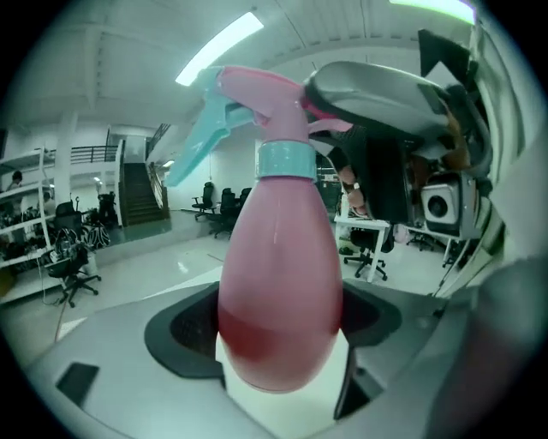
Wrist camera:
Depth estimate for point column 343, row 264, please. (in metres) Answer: around 1.79 m
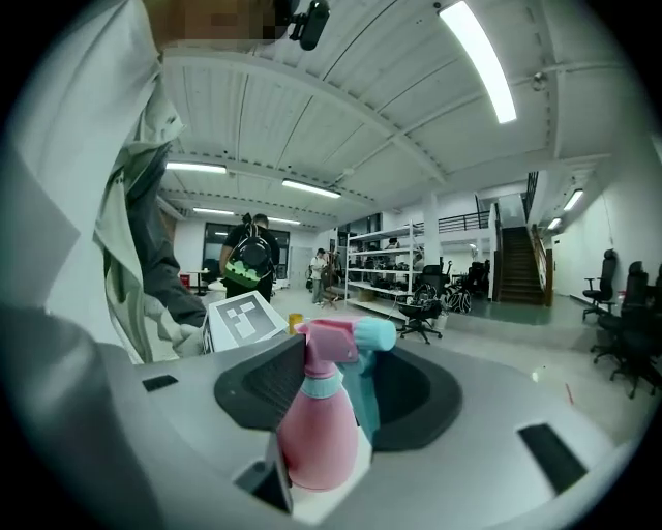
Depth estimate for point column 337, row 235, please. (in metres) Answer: around 4.83 m
